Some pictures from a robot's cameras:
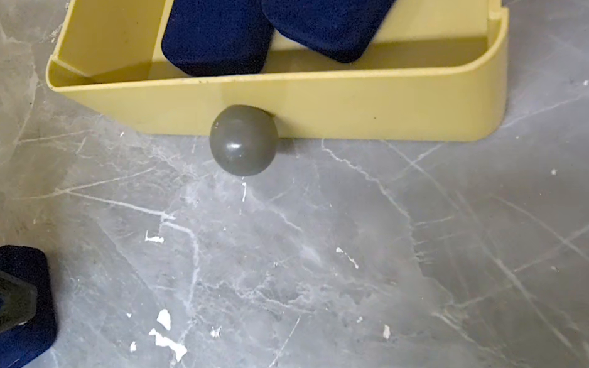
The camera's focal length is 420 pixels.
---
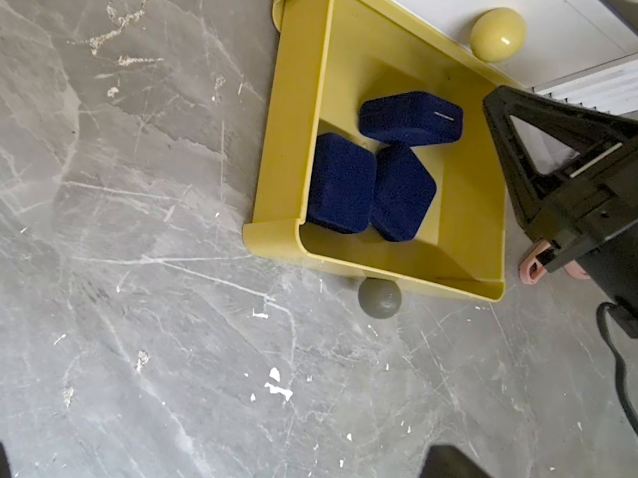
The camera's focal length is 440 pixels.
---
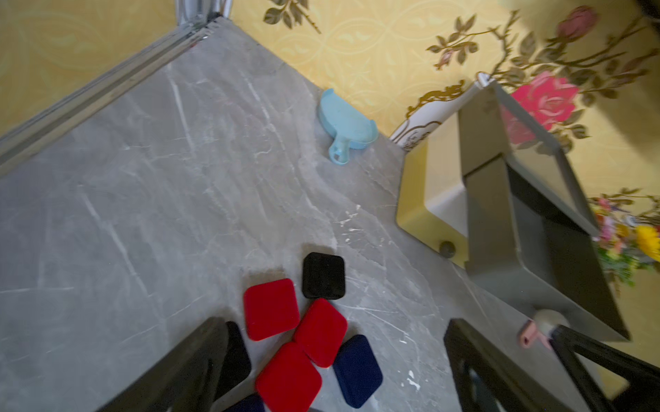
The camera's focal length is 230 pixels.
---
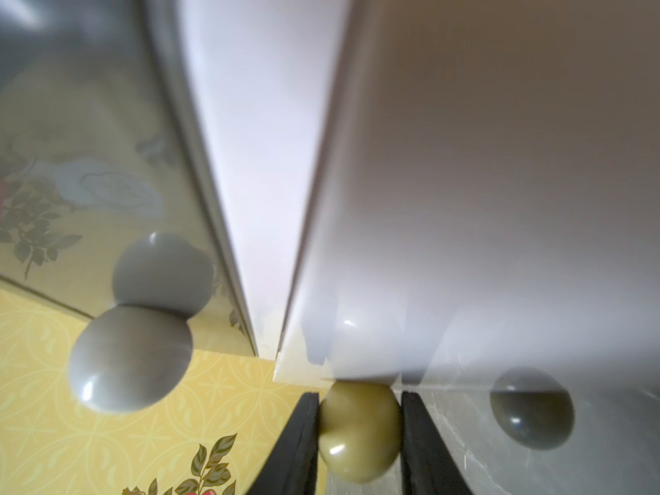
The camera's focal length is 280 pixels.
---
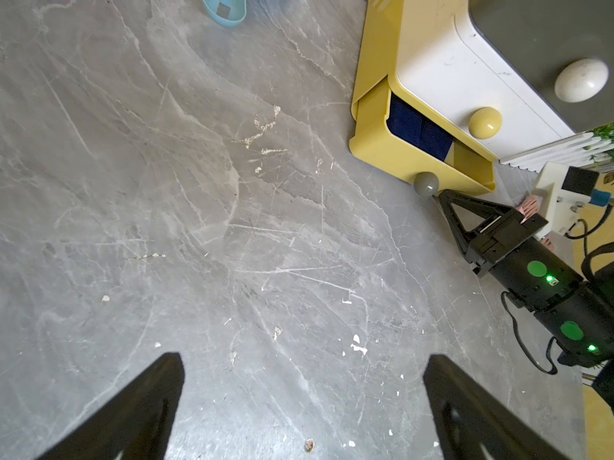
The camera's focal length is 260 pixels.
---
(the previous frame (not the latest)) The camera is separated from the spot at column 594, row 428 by 110 mm.
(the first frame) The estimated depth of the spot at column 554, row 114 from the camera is 163 mm.
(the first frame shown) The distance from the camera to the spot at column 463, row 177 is 170 mm.
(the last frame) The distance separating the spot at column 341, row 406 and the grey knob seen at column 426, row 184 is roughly 254 mm.
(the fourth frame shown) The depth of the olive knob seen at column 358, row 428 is 82 mm.
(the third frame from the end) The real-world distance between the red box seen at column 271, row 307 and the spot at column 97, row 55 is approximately 399 mm.
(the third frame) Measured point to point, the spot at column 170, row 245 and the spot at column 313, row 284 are 173 mm apart.
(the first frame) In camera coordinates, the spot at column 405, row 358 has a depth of 163 mm.
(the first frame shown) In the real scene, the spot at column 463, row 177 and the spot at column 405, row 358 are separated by 69 mm, point to point.
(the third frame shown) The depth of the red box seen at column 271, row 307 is 271 mm.
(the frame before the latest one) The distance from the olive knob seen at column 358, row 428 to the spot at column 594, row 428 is 112 mm.
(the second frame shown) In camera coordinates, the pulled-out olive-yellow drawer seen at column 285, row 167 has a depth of 271 mm.
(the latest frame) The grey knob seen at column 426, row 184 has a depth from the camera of 320 mm.
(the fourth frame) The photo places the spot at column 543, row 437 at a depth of 93 mm.
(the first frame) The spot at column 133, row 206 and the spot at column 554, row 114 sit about 207 mm from each other.
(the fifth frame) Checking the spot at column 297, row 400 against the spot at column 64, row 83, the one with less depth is the spot at column 64, row 83.
